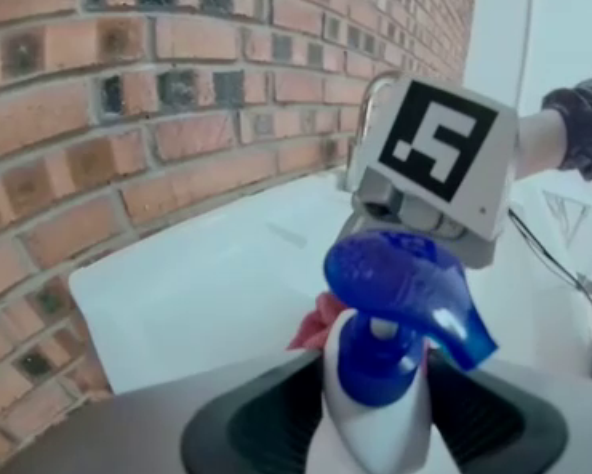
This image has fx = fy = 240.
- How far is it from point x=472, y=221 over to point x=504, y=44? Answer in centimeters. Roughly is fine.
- Approx. 189cm.
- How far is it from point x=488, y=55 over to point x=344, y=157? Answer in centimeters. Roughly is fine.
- Approx. 152cm.
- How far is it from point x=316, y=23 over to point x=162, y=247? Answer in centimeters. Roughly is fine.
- Approx. 44cm.
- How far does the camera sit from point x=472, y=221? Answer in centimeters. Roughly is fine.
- Approx. 9cm.
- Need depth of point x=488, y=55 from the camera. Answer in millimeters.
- Approx. 1003mm.
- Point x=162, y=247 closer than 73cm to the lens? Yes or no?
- Yes.
